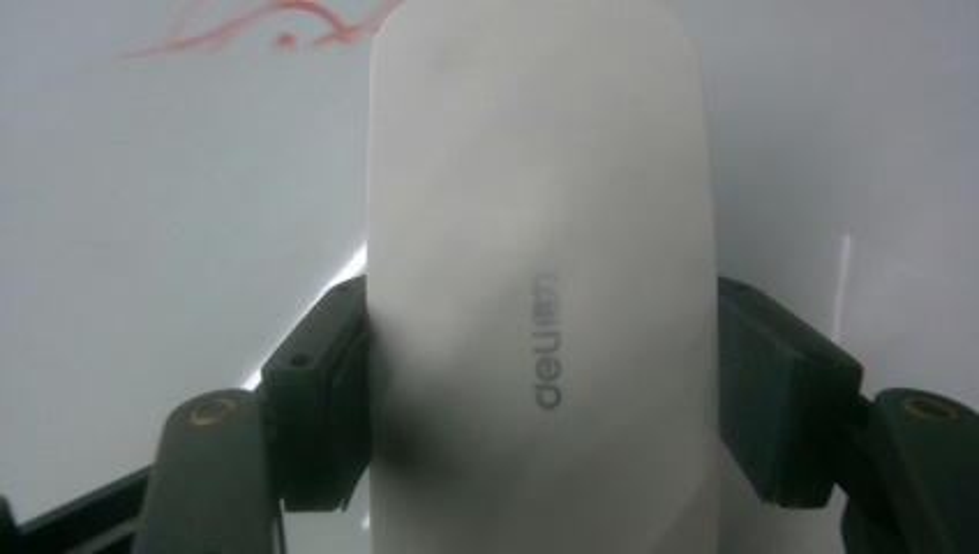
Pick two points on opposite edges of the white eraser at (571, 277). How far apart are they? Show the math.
Real size ≈ 6.1 cm
Opposite edges: (370, 277), (714, 277)
Apparent size = 714 - 370 = 344 px
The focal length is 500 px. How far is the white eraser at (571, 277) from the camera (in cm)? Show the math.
Depth = focal length * real size / apparent size = 500 * 6.1 / 344 = 8.9 cm
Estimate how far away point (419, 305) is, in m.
0.087
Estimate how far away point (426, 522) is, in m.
0.086
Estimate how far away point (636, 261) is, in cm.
8.8
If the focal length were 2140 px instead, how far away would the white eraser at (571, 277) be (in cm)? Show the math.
Depth = focal length * real size / apparent size = 2140 * 6.1 / 344 = 37.9 cm
